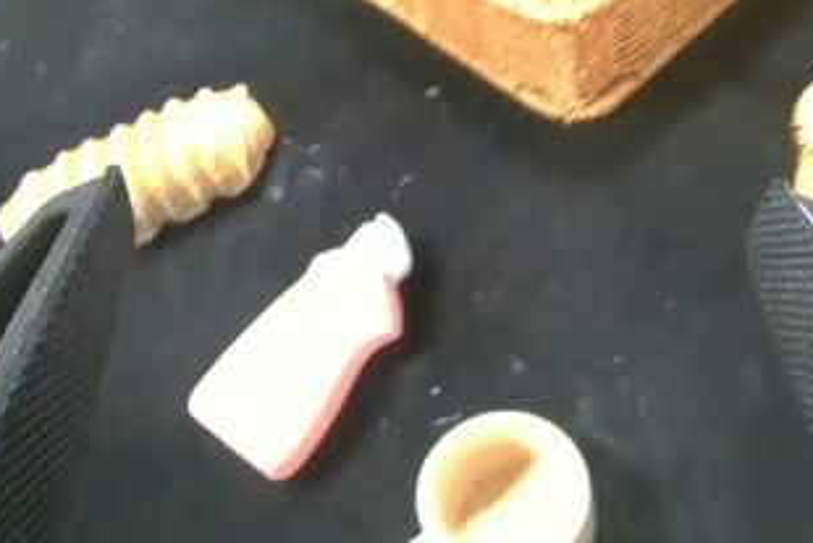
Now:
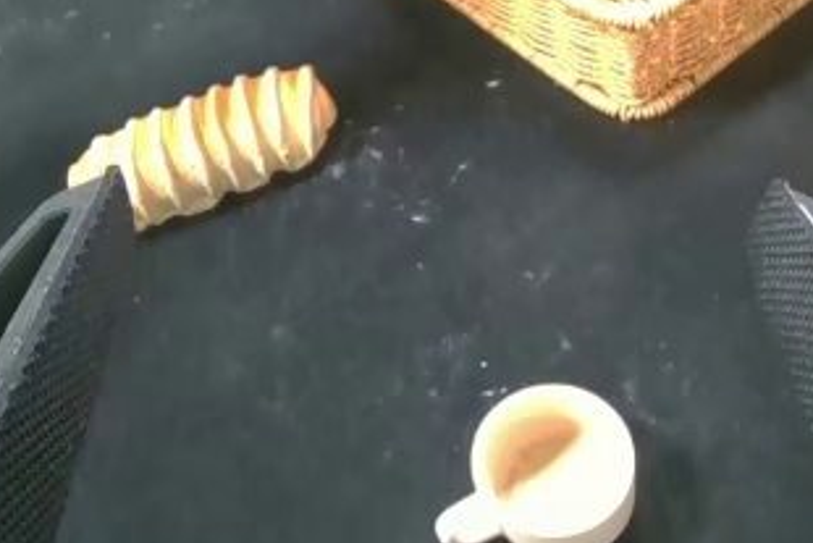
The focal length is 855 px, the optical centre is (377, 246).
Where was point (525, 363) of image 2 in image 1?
[477, 387]
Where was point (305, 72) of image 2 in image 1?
[239, 91]
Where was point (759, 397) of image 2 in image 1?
[718, 408]
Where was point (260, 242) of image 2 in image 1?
[201, 274]
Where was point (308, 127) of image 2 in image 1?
[243, 149]
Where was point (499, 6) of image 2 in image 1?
[433, 11]
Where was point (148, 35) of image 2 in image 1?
[81, 62]
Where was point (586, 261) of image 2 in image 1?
[535, 274]
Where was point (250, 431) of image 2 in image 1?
[196, 475]
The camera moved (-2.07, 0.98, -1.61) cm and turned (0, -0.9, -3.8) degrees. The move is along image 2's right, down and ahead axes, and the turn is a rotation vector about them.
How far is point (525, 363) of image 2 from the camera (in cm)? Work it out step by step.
Match in image 1: (477, 387)
Lens distortion: small
With the camera's turn undone = (477, 387) rotated by (0, 0.9, 3.8) degrees = (481, 394)
Disparity in x = 481 − 525 = -44 px
Pixels from centre = 481 − 377 = 104 px
Depth = (focal length × move right − pixels from centre × move ahead) ÷ disparity = (855 × (-2.07) − 104 × (-1.61)) ÷ (-44) = (-1769.85 − (-167.44)) ÷ (-44) = -1602.41 ÷ (-44) = 36.4 cm
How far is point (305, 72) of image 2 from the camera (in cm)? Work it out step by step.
Match in image 1: (239, 91)
Lens distortion: small
With the camera's turn undone = (239, 91) rotated by (0, 0.9, 3.8) degrees = (263, 83)
Disparity in x = 263 − 305 = -42 px
Pixels from centre = 263 − 377 = -114 px
Depth = (focal length × move right − pixels from centre × move ahead) ÷ disparity = (855 × (-2.07) − (-114) × (-1.61)) ÷ (-42) = (-1769.85 − 183.54) ÷ (-42) = -1953.39 ÷ (-42) = 46.5 cm
